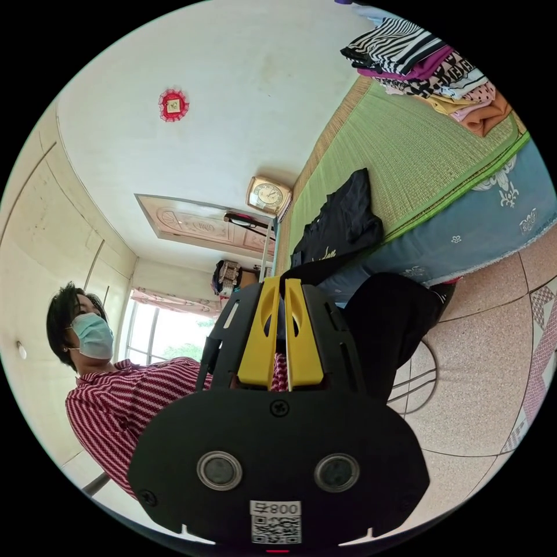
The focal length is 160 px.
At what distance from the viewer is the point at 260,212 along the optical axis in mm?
1753

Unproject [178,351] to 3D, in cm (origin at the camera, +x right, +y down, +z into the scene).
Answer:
(-233.6, 152.5, 308.5)

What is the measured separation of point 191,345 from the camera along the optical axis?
3190mm

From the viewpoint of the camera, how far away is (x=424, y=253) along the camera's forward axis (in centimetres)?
31.4

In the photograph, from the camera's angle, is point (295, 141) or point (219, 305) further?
point (219, 305)

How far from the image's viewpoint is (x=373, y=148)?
0.423 meters

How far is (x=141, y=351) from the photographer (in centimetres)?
283.8

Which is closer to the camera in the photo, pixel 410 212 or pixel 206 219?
pixel 410 212

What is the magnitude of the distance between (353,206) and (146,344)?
14.945 ft

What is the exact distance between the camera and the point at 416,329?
33.0 centimetres

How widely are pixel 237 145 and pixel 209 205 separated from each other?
34.28 inches

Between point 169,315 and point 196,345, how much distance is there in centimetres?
92.7

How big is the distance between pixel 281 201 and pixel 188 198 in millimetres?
1114

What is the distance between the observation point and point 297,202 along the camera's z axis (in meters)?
1.214

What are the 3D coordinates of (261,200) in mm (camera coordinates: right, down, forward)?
(-218, -860, 1563)

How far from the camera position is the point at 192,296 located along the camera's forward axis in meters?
3.275

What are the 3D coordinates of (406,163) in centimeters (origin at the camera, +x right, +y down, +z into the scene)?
(33.7, -32.5, 29.4)

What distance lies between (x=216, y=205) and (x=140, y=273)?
2.957 meters

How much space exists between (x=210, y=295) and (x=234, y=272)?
99.1cm

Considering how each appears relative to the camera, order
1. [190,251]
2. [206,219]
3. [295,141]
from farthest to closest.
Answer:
[190,251] → [206,219] → [295,141]

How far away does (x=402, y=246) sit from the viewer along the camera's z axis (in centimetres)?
33.1

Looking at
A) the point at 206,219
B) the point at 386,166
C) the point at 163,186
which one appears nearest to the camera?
the point at 386,166

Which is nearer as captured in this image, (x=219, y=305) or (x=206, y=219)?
(x=206, y=219)
